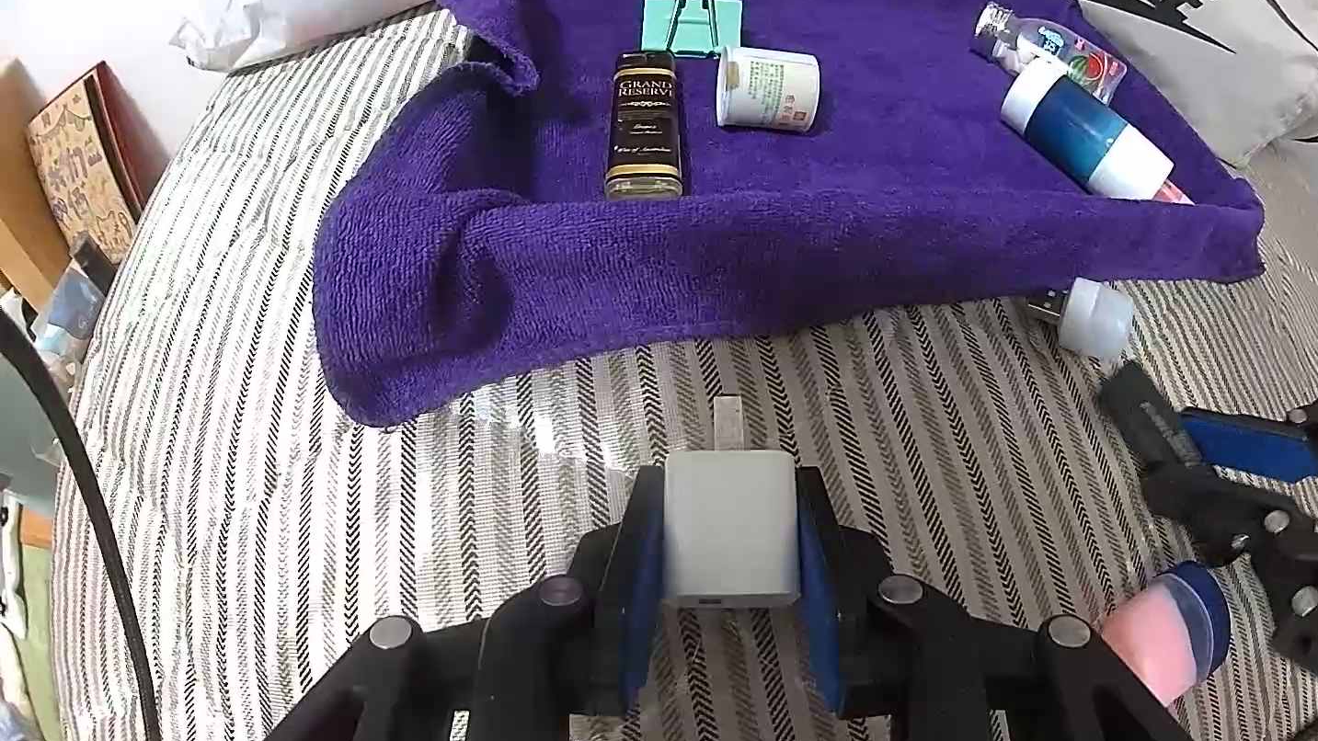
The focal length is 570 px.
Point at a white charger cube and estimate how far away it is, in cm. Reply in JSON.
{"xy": [727, 504], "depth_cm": 10.1}
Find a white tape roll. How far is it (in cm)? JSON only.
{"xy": [763, 89], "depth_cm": 16.9}
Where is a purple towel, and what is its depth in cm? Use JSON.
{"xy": [477, 255], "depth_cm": 11.3}
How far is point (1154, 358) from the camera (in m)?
0.163
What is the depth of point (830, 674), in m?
0.070
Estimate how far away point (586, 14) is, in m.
0.222
